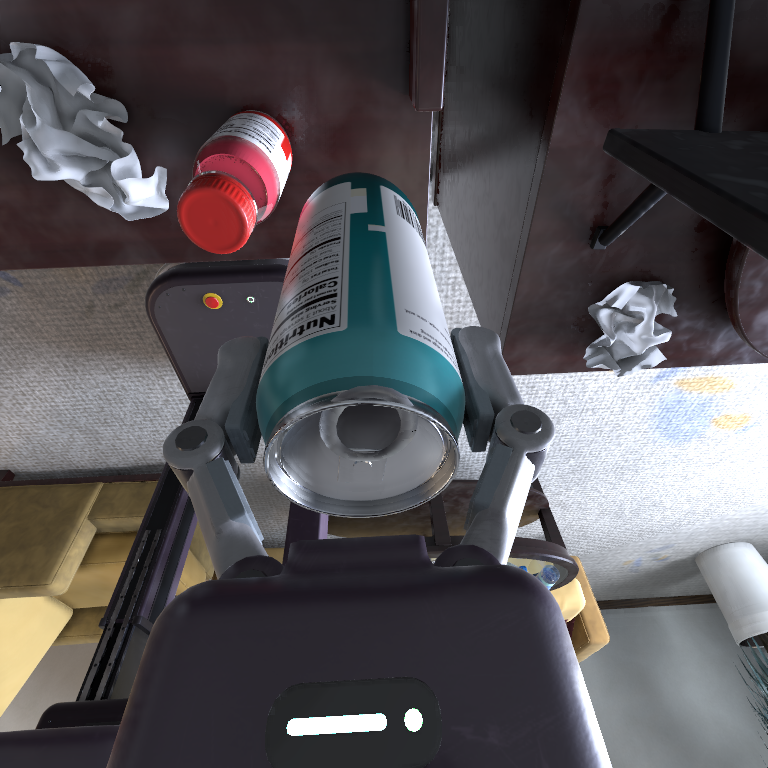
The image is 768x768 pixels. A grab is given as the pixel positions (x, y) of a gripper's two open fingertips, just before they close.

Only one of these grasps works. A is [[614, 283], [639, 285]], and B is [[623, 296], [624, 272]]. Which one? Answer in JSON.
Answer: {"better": "B", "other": "slips"}

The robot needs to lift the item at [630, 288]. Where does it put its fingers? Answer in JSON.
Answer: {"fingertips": [[604, 276], [607, 312]]}

